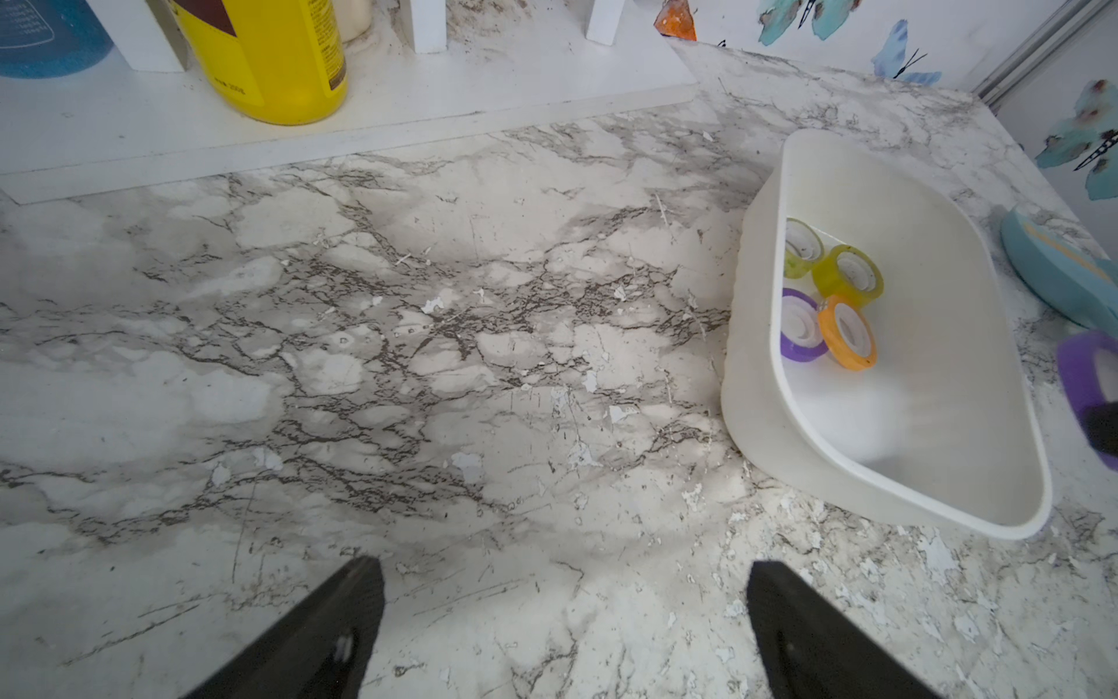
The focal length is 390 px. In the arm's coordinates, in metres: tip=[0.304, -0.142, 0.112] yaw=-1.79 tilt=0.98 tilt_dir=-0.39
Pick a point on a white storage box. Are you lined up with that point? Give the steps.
White storage box: at (910, 440)
Spot straight below the gripper: (511, 580)
Gap right in the image ≈ 0.252 m
Gap up in the image ≈ 0.073 m
Image right, in the arm's axes = (cos(yaw), sin(yaw)) = (cos(-1.79), sin(-1.79)) = (-0.217, -0.976)
Image up, in the arm's axes = (-sin(yaw), cos(yaw)) = (0.976, -0.217)
Move = gap right * image right + gap up * image up = 0.252 * (-0.217, -0.976) + 0.073 * (0.976, -0.217) = (0.017, -0.262) m
Target = tip + move = (0.304, -0.142) + (0.017, -0.262) = (0.321, -0.404) m
Length of the move = sqrt(0.017^2 + (-0.262)^2) = 0.263 m
Lined up (within 0.02 m)? 0.263 >= 0.02, so no
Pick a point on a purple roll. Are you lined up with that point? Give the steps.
Purple roll: at (801, 336)
Spot straight below the gripper: (511, 580)
Gap right in the image ≈ 0.189 m
Gap up in the image ≈ 0.137 m
Image right, in the arm's axes = (cos(yaw), sin(yaw)) = (cos(-1.79), sin(-1.79)) = (-0.217, -0.976)
Image up, in the arm's axes = (-sin(yaw), cos(yaw)) = (0.976, -0.217)
Move = gap right * image right + gap up * image up = 0.189 * (-0.217, -0.976) + 0.137 * (0.976, -0.217) = (0.093, -0.214) m
Target = tip + move = (0.304, -0.142) + (0.093, -0.214) = (0.397, -0.356) m
Length of the move = sqrt(0.093^2 + (-0.214)^2) = 0.233 m
Lined up (within 0.02 m)? 0.233 >= 0.02, so no
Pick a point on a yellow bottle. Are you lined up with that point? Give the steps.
Yellow bottle: at (265, 45)
Spot straight below the gripper: (511, 580)
Gap right in the image ≈ -0.141 m
Gap up in the image ≈ 0.215 m
Image right, in the arm's axes = (cos(yaw), sin(yaw)) = (cos(-1.79), sin(-1.79)) = (-0.217, -0.976)
Image up, in the arm's axes = (-sin(yaw), cos(yaw)) = (0.976, -0.217)
Move = gap right * image right + gap up * image up = -0.141 * (-0.217, -0.976) + 0.215 * (0.976, -0.217) = (0.240, 0.091) m
Target = tip + move = (0.304, -0.142) + (0.240, 0.091) = (0.544, -0.051) m
Length of the move = sqrt(0.240^2 + 0.091^2) = 0.257 m
Lined up (within 0.02 m)? 0.257 >= 0.02, so no
